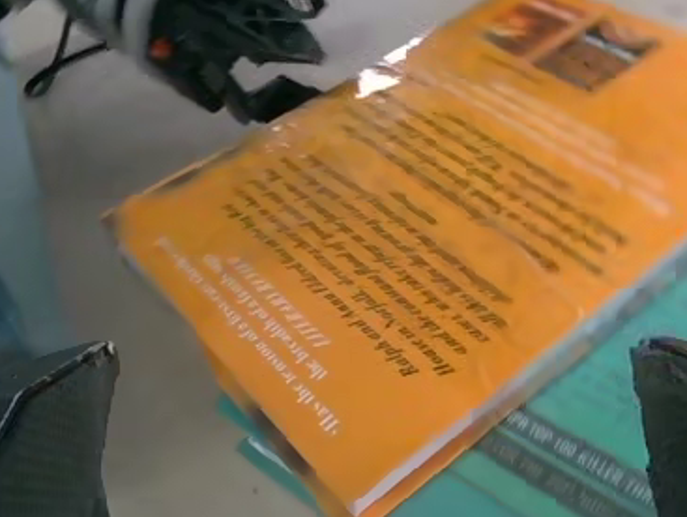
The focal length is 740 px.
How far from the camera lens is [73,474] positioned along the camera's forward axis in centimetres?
8.2

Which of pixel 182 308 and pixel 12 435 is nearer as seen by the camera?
pixel 12 435

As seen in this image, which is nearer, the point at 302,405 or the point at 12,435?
the point at 12,435

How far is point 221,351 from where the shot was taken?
0.239 meters

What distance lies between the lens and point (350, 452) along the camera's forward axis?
206 mm

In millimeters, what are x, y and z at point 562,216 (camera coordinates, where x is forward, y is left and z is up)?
(256, -75, 14)

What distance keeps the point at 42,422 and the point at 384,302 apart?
6.85 inches

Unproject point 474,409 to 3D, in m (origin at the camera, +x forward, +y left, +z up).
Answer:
(0.210, -0.037, -0.043)

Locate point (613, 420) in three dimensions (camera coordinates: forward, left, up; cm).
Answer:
(23.5, -8.5, -5.2)

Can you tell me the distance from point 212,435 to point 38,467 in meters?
0.217

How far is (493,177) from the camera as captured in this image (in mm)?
275

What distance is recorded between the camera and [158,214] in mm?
291

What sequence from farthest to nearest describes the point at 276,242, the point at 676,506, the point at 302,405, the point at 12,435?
the point at 276,242 → the point at 302,405 → the point at 676,506 → the point at 12,435

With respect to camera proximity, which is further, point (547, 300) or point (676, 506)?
point (547, 300)

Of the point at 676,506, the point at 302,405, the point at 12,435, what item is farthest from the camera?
the point at 302,405

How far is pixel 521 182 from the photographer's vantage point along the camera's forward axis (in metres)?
0.271

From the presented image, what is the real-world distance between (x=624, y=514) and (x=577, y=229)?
0.092 meters

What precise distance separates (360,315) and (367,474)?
0.186 feet

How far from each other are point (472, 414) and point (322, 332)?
55mm

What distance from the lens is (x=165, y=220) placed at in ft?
0.944

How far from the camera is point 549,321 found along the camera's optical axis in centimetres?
22.7

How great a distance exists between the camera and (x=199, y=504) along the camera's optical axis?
0.262 meters
